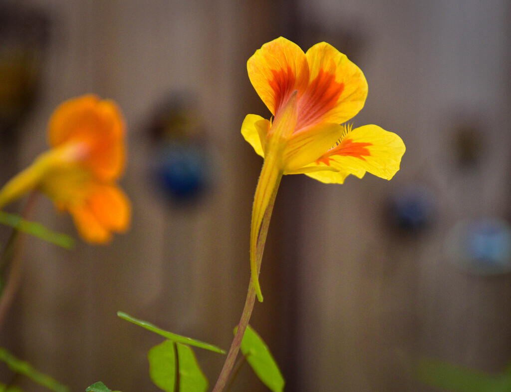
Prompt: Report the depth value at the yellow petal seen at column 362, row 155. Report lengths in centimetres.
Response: 18.1

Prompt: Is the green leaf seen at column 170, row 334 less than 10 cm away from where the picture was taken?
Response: No

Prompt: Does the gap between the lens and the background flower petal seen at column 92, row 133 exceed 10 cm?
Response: Yes

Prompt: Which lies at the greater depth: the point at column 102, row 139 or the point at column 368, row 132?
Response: point at column 102, row 139

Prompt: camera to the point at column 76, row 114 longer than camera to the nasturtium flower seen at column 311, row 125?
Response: Yes

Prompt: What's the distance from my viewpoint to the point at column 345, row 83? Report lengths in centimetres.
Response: 17.5

